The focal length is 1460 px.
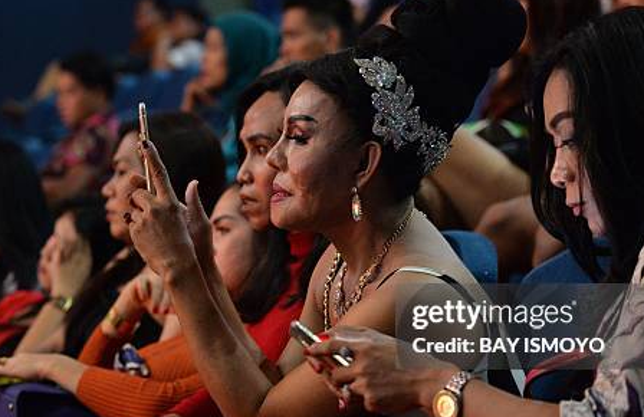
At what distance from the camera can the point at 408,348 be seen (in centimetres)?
207

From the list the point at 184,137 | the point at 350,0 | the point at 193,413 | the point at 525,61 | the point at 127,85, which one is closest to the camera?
the point at 193,413

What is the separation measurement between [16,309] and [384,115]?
6.74 feet

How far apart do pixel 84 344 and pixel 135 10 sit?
7.92 metres

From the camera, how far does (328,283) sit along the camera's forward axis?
2666 millimetres

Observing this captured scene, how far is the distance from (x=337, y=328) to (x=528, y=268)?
1571mm

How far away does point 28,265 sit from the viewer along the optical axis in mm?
4635

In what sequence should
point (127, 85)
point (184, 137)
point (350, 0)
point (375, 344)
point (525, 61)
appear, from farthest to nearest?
1. point (127, 85)
2. point (350, 0)
3. point (525, 61)
4. point (184, 137)
5. point (375, 344)

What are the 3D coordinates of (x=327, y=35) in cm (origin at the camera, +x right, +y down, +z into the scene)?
(2, -67, 562)

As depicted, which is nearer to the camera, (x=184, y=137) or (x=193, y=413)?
(x=193, y=413)

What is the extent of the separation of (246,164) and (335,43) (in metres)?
2.67

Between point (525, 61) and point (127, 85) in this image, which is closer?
point (525, 61)

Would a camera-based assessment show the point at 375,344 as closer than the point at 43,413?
Yes

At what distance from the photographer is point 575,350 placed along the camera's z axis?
2217 millimetres

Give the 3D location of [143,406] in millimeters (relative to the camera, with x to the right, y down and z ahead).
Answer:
(-370, 409, 3010)

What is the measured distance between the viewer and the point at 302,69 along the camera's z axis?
258 centimetres

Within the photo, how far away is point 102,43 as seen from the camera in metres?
11.5

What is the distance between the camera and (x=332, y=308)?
262 centimetres

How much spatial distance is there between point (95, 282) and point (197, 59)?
5437mm

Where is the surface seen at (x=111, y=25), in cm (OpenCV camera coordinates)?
(-167, -145, 1156)

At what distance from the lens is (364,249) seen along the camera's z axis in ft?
8.35

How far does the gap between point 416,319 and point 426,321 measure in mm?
16

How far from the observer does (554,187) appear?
7.81 ft
